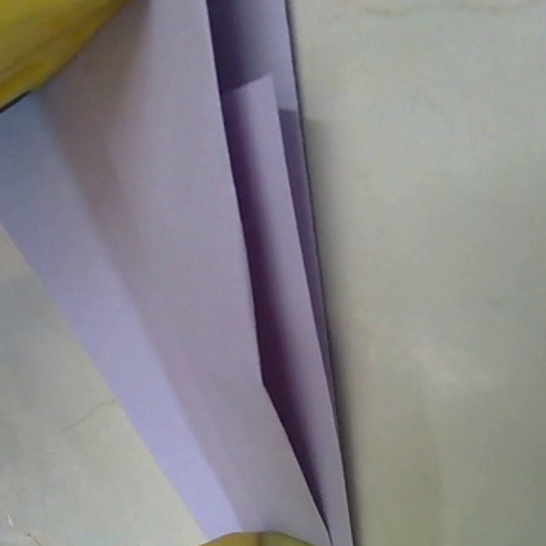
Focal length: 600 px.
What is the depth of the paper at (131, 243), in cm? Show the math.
True size ≈ 8.2 cm
Endpoints: (87, 47), (194, 517)
Apparent size = √((194 − 87)² + (517 − 47)²) = 482 px
Depth = focal length × true size / apparent size = 600 × 8.2 / 482 = 10.2 cm
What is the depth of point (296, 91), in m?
0.068
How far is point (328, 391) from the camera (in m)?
0.076
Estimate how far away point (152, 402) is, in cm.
11.2
